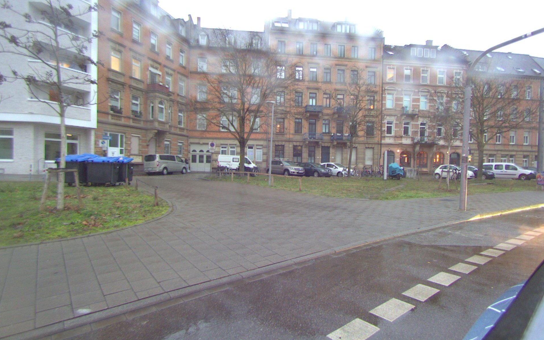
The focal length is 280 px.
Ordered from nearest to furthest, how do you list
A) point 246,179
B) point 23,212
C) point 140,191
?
point 23,212
point 140,191
point 246,179

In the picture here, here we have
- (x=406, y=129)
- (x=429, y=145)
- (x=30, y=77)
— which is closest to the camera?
(x=30, y=77)

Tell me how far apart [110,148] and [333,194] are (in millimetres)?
22636

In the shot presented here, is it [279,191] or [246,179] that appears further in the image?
[246,179]

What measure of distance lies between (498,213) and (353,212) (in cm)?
570

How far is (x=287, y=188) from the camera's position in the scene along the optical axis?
47.2 ft

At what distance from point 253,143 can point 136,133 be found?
14.5 metres

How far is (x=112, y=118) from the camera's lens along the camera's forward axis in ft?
85.4

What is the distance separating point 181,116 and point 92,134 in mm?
12768

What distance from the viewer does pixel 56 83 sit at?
19.6 feet

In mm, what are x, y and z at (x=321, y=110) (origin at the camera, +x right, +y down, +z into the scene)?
(6589, -7701, 37955)

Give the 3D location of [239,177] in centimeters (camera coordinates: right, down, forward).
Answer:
(-255, 59, 2239)

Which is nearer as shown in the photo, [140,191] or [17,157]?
[140,191]

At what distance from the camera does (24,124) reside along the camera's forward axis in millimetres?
21133

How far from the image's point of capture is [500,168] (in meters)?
29.8

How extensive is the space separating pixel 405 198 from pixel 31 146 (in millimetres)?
25636

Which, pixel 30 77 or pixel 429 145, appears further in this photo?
pixel 429 145

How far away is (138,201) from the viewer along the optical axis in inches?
363

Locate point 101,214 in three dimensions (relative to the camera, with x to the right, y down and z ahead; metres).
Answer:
(-4.24, 1.05, 7.03)

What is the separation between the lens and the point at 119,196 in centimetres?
1045

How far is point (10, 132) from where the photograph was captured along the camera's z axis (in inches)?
902

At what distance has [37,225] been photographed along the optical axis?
5.90 meters

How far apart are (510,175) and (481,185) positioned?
12452mm
